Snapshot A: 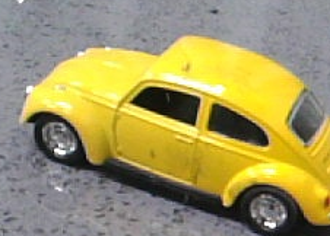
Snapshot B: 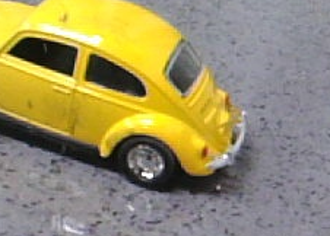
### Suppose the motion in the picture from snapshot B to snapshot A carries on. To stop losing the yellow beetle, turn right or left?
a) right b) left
a) right

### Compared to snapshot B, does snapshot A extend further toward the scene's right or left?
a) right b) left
b) left

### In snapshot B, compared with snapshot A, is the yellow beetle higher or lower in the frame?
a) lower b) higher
b) higher

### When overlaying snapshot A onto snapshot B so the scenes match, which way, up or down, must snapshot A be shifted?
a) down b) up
b) up

